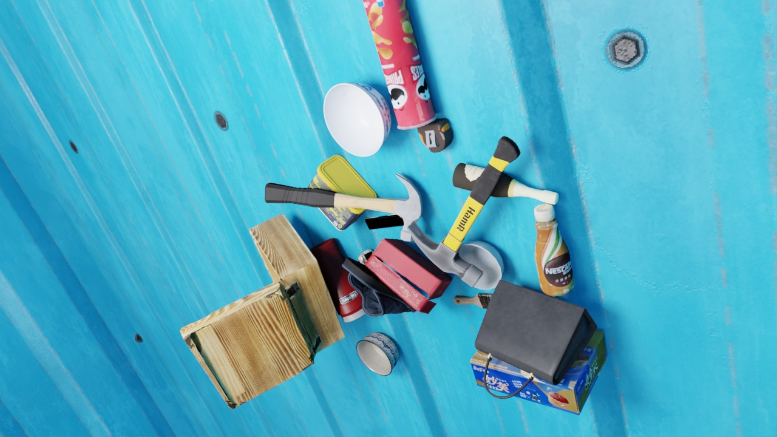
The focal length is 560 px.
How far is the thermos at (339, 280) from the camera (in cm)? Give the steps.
Opposite edges: (322, 241), (356, 319)
Actual size across the line of sight ≈ 21.1 cm
Size in the image = √((356 - 322)² + (319 - 241)²) = 85 px
Distance from the camera = focal length × actual size / size in the image = 560 × 21.1 / 85 = 139.0 cm
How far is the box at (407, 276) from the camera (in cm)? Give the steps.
Opposite edges: (375, 248), (439, 297)
Actual size across the line of sight ≈ 16.8 cm
Size in the image = √((439 - 375)² + (297 - 248)²) = 81 px
Distance from the camera = focal length × actual size / size in the image = 560 × 16.8 / 81 = 116.1 cm
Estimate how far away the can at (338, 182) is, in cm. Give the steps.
Opposite edges: (317, 168), (360, 215)
Actual size across the line of sight ≈ 14.1 cm
Size in the image = √((360 - 317)² + (215 - 168)²) = 64 px
Distance from the camera = focal length × actual size / size in the image = 560 × 14.1 / 64 = 123.4 cm
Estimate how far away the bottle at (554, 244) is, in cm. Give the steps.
Opposite edges: (542, 203), (559, 296)
Actual size across the line of sight ≈ 16.4 cm
Size in the image = √((559 - 542)² + (296 - 203)²) = 95 px
Distance from the camera = focal length × actual size / size in the image = 560 × 16.4 / 95 = 96.7 cm
